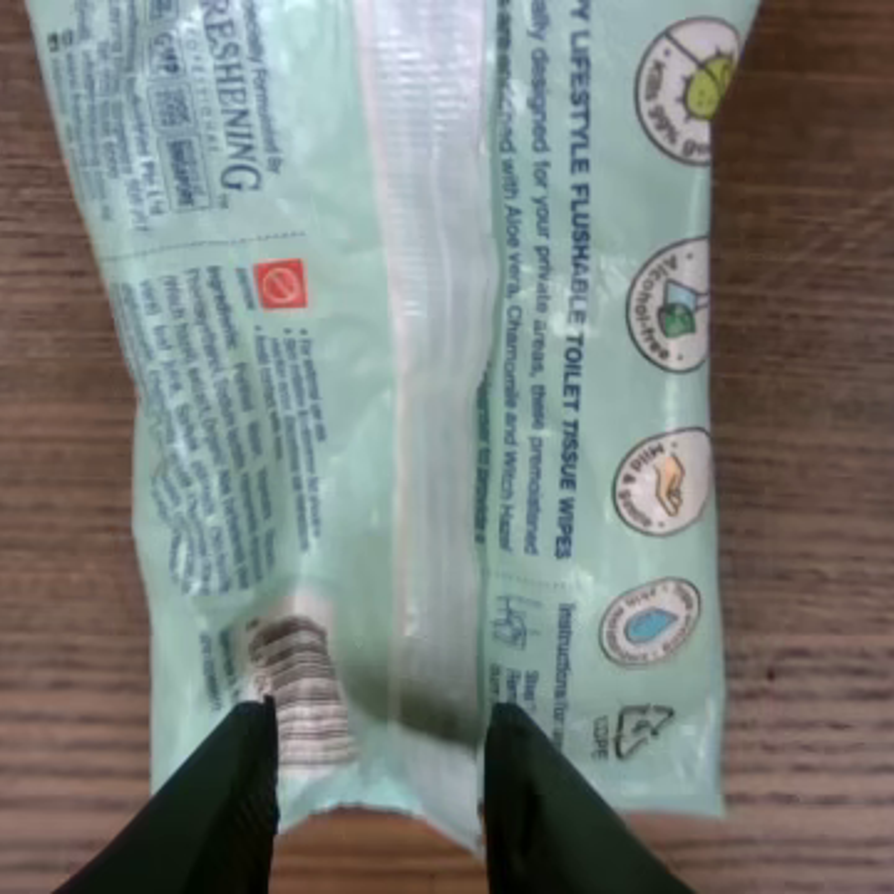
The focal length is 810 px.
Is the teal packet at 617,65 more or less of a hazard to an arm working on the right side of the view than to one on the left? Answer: More
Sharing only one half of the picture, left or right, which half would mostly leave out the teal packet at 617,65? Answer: Left
